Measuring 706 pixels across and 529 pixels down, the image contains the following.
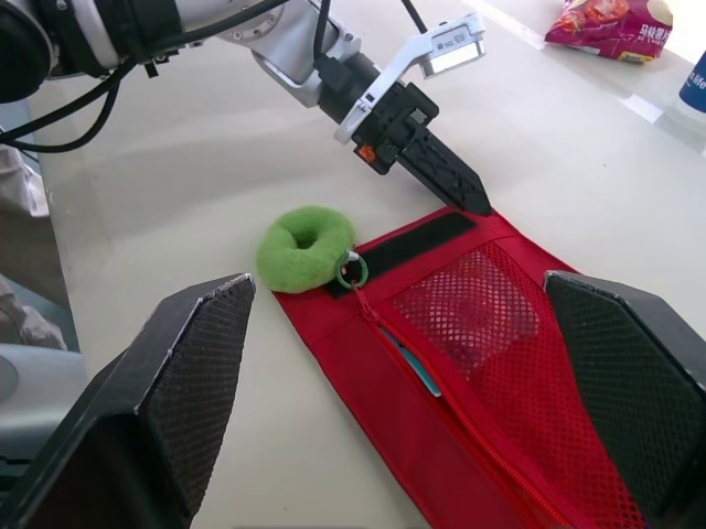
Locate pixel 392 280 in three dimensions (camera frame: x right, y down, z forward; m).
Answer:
(0.026, 0.011, 0.275)

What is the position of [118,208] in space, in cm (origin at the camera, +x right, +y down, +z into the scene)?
(-15.9, -3.7, 29.1)

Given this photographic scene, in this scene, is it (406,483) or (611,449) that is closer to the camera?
(611,449)

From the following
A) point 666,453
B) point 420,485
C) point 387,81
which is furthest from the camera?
point 387,81

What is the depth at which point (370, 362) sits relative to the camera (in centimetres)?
23.8

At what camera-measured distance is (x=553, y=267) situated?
0.956 ft

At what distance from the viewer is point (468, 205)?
306mm

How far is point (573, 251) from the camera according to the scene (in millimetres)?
309

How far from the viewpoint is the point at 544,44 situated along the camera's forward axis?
547 mm

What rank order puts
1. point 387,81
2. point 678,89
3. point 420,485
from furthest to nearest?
point 678,89 → point 387,81 → point 420,485

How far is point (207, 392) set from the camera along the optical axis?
0.241 feet

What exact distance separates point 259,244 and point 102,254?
98 millimetres

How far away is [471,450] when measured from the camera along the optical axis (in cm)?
21.1

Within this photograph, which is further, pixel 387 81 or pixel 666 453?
pixel 387 81

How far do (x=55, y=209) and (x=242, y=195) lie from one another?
12.2cm

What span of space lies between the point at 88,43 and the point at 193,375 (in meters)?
0.262

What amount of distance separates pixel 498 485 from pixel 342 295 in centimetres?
13.2

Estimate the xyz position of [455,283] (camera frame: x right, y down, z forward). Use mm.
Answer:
(67, 13, 274)

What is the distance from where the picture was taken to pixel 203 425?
0.071m

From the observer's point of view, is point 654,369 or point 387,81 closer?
point 654,369

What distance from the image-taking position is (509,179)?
0.350 metres

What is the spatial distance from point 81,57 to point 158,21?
5.1 centimetres
